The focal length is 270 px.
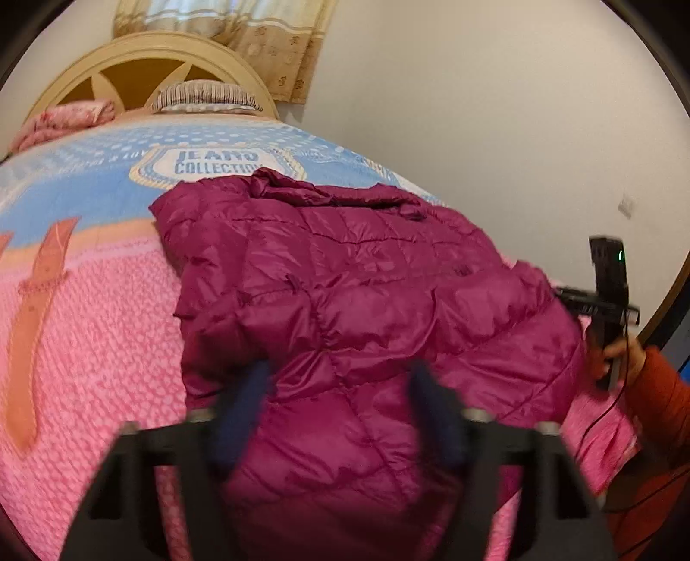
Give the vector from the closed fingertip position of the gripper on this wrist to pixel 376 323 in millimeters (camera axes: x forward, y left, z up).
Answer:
(14, -22, 18)

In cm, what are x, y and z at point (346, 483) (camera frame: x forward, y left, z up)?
(9.1, -0.4, -8.2)

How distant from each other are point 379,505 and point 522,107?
1.572 meters

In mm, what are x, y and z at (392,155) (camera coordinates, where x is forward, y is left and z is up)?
(1585, -371, 937)

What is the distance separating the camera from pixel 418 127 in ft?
4.470

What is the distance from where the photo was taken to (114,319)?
130mm

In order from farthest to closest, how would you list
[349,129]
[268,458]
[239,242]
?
[349,129] > [239,242] > [268,458]

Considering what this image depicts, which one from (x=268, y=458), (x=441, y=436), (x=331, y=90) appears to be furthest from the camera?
(x=331, y=90)

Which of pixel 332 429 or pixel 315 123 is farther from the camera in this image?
pixel 315 123

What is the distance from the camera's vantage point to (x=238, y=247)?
6.66 inches

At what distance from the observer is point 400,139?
149.8 cm

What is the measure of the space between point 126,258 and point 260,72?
1758 mm

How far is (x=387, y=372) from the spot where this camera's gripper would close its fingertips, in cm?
3.0

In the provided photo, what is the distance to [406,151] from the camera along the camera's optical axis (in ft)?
4.877

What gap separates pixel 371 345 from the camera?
142 millimetres

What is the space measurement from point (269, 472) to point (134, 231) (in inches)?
10.26

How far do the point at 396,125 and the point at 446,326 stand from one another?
5.843ft

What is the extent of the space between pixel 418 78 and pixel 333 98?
0.686 meters

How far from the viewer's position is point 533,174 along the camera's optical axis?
36.12 inches

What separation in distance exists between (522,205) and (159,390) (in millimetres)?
1447

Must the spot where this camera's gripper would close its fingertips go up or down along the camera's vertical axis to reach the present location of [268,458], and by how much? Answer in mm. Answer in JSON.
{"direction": "down", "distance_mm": 33}

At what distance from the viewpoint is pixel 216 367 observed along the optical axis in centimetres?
10.5

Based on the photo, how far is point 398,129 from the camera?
1483 mm

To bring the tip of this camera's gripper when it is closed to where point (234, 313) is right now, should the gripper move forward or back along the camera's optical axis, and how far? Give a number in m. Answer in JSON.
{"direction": "back", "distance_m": 0.021}

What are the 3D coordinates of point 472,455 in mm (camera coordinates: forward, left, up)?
(55, -37, -44)

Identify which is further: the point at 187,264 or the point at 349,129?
the point at 349,129

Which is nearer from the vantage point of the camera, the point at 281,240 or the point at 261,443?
the point at 261,443
